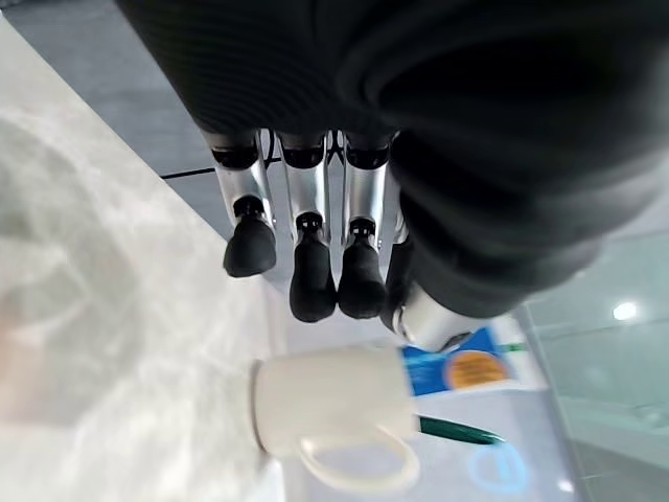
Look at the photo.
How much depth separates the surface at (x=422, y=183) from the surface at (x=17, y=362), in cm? About 3.2cm.
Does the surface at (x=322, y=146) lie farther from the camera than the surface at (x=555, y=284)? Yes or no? Yes
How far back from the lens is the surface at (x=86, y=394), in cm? Close to 11.8cm.
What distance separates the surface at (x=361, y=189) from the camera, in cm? The surface at (x=361, y=189) sits about 13.6cm away.
